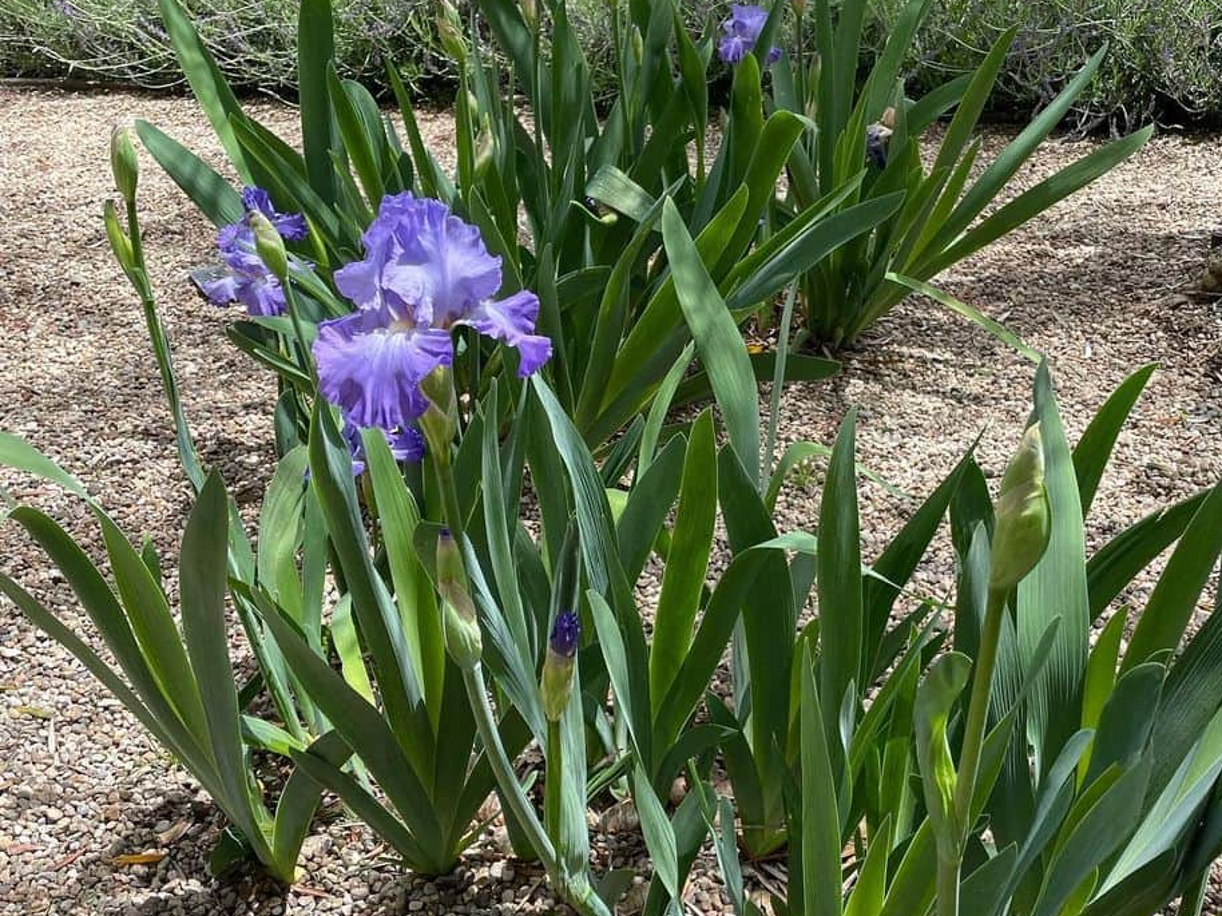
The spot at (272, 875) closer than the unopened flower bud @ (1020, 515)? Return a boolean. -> False
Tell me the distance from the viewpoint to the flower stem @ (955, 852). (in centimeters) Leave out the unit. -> 92.5
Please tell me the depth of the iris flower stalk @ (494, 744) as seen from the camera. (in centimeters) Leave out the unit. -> 106.7
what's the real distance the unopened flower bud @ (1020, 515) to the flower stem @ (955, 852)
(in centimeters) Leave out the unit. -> 19.4
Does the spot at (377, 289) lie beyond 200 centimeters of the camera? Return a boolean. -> False
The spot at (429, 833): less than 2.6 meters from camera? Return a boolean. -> True
